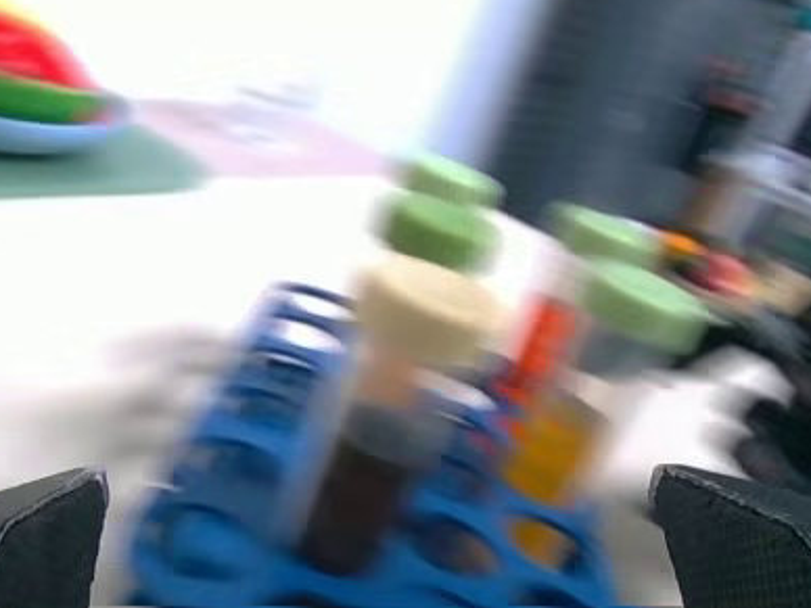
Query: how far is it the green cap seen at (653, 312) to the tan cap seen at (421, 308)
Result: ~9.9 cm
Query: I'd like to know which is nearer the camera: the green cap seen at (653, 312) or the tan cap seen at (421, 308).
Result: the tan cap
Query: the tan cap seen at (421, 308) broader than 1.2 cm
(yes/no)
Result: yes
